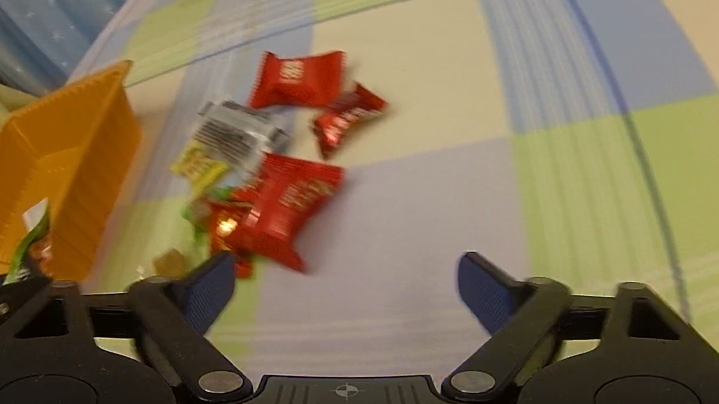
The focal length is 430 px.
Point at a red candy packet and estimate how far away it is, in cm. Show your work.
Location: (310, 80)
Edge pixels: (257, 80), (341, 78)
Size in pixels = √((341 - 257)² + (80 - 78)²) = 84 px
True size ≈ 6.4 cm
Depth = focal length × true size / size in pixels = 430 × 6.4 / 84 = 32.8 cm
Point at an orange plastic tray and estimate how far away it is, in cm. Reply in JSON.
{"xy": [64, 150], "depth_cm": 42.9}
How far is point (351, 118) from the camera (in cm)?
27.3
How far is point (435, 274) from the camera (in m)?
0.20
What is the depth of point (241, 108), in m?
0.31
